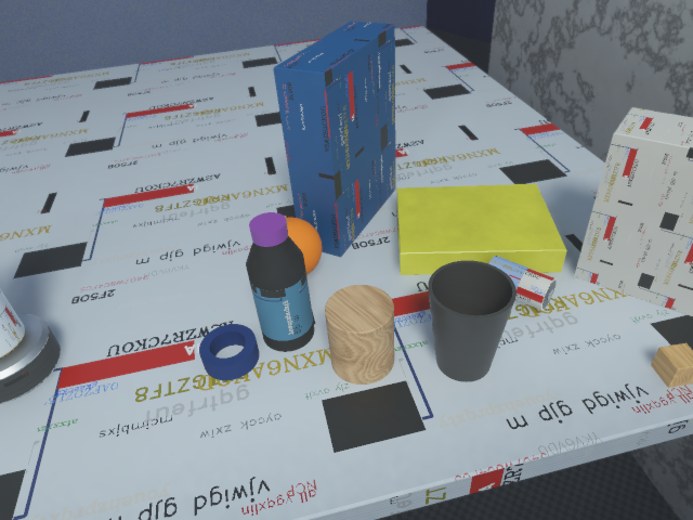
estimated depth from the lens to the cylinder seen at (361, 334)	41cm
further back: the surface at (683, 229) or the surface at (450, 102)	The surface at (450, 102)
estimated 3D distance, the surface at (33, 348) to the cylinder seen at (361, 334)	29cm
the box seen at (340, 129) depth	51cm
